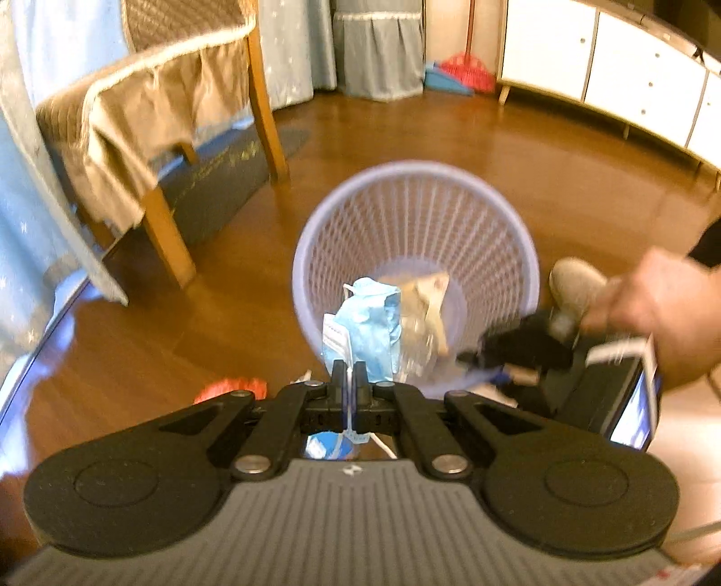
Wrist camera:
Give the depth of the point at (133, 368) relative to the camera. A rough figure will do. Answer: ~480 millimeters
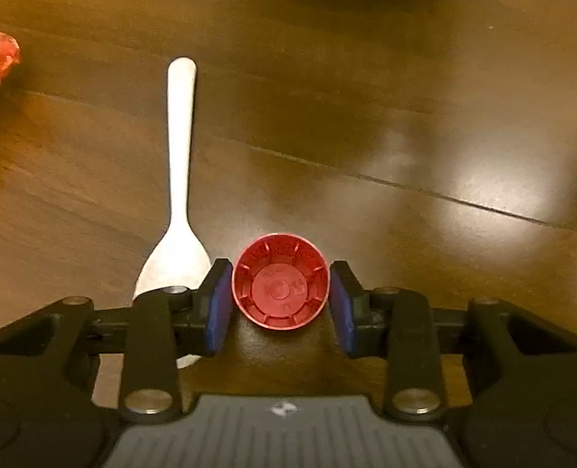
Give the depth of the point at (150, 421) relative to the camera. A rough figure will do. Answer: ~59 millimeters
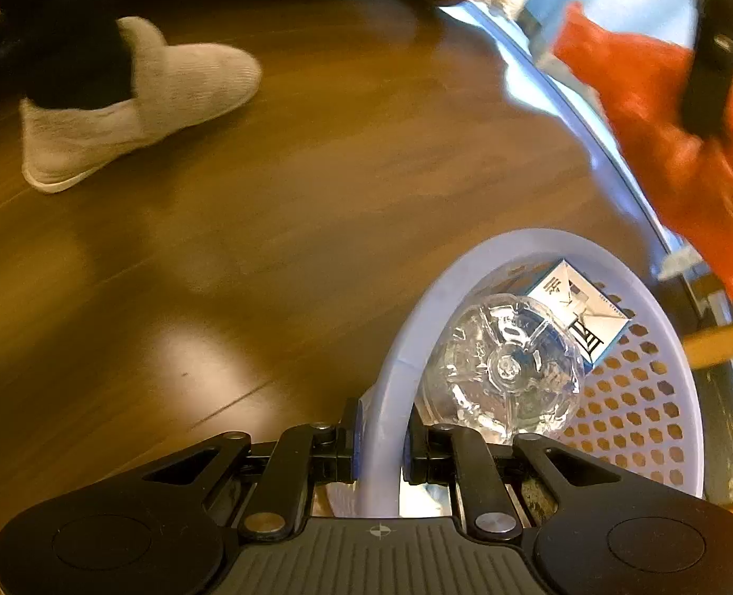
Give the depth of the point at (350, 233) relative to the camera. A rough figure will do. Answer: ~373 millimeters
